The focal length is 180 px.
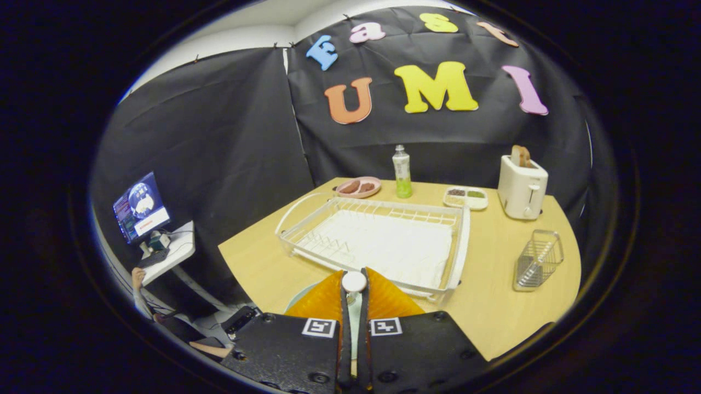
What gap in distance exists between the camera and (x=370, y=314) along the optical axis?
0.251 feet

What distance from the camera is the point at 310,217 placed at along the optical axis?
47.8cm

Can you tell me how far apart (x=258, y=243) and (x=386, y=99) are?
88.6 cm

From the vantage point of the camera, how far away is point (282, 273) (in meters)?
0.340

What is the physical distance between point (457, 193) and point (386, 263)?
47.3 centimetres

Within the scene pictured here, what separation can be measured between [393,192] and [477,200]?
1.127ft

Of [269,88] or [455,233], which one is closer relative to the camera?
[455,233]

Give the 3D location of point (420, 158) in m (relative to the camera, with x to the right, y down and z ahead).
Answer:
(0.310, -0.237, 0.776)

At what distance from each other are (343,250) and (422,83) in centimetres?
85.0

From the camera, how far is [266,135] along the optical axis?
86.6 centimetres

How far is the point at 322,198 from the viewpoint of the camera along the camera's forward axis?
2.405 feet

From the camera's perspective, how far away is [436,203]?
574 mm

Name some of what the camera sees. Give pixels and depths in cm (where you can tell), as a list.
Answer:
- empty dish rack (377, 241): 40.6 cm
- white spoon handle (354, 282)

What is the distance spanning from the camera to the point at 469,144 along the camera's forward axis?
61.4 centimetres

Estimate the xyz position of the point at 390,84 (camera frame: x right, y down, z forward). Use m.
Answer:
(0.172, -0.662, 0.665)

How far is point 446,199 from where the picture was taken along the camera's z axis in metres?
0.584

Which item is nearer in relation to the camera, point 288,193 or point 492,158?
point 492,158

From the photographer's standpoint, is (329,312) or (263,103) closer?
(329,312)
